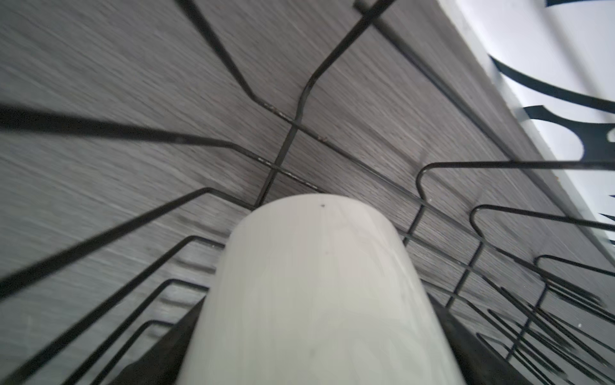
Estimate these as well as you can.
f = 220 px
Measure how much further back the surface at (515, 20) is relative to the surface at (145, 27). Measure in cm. 6.6
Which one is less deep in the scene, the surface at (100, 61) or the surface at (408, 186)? surface at (100, 61)
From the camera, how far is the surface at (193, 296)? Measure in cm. 14.1
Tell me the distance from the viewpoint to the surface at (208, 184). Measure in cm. 13.0
